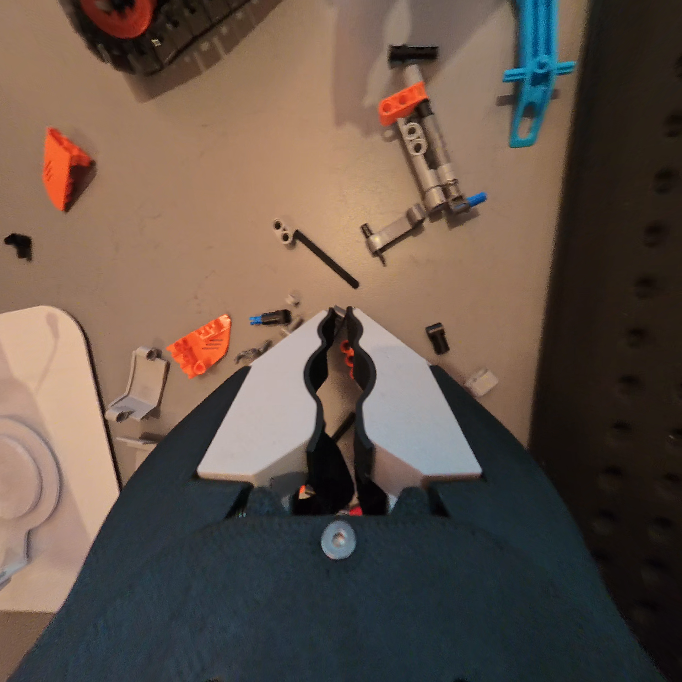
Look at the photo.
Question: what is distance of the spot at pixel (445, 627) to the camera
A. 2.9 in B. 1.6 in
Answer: B

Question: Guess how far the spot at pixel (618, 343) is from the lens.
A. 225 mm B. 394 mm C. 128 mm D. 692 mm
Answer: C

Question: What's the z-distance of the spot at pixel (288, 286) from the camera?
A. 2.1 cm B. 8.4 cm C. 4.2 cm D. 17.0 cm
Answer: D

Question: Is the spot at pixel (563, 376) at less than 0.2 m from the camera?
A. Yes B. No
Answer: A

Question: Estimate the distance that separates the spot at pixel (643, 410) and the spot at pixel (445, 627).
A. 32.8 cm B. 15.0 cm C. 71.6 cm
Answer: B

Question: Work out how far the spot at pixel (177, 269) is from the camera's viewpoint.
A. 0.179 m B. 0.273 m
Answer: A

